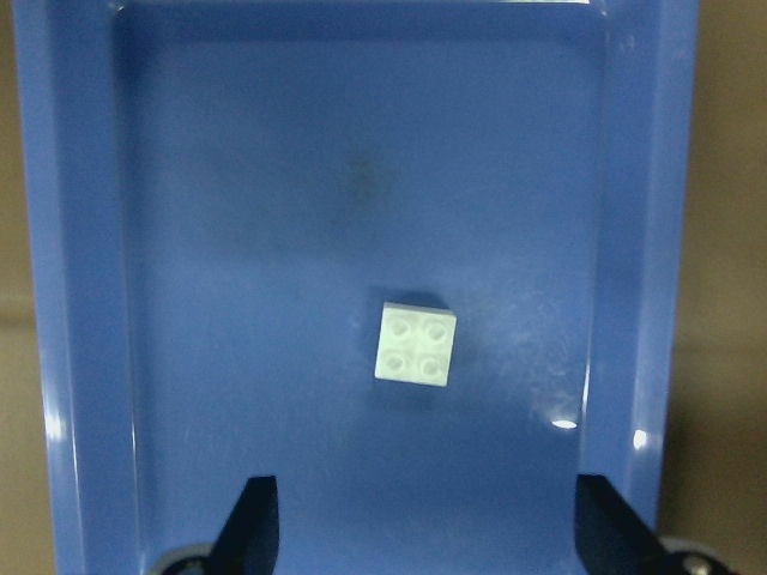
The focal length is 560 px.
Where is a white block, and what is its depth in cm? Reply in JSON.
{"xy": [416, 336], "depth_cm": 24.9}
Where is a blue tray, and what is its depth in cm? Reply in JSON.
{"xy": [254, 173], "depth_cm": 25.8}
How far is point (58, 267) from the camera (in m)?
0.232
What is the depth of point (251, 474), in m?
0.279
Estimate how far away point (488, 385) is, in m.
0.272
